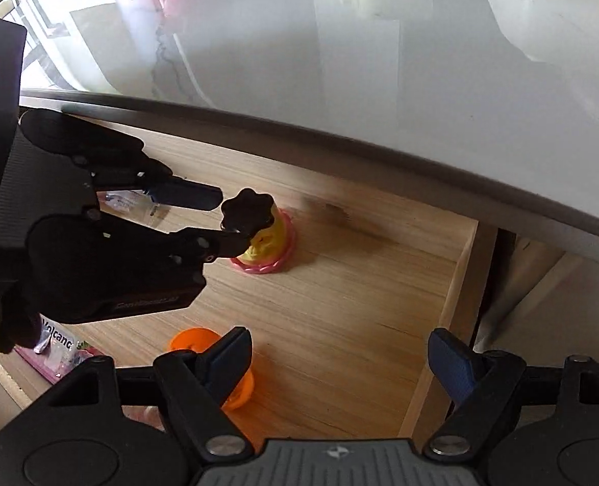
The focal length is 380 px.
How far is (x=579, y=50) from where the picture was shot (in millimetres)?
106

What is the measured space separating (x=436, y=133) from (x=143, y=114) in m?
0.11

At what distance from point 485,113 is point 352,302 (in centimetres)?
17.7

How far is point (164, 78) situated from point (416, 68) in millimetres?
94

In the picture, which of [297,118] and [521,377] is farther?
[297,118]

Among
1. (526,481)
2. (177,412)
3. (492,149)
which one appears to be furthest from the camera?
(492,149)

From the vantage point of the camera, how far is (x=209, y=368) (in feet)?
0.30

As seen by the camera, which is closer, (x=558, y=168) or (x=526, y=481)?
(x=526, y=481)

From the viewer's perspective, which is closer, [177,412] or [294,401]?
[177,412]

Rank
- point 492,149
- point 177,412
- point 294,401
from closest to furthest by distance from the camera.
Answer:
point 177,412 < point 492,149 < point 294,401

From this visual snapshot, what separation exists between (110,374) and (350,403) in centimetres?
17.9

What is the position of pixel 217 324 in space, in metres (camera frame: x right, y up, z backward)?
(-0.059, -0.058, -0.266)

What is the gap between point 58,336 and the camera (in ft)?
0.85

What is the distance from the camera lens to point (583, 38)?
0.359 ft

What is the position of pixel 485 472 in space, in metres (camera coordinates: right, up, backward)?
(0.028, -0.036, -0.046)

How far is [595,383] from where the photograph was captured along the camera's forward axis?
0.212 feet

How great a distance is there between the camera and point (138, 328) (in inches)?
10.73

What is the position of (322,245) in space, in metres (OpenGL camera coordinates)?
(0.017, -0.002, -0.279)

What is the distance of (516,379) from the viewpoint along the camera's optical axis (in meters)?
0.07

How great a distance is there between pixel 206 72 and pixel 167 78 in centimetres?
1.8

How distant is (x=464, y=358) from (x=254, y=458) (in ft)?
0.21

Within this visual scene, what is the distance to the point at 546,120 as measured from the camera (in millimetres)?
94

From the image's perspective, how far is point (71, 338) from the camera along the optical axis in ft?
0.84
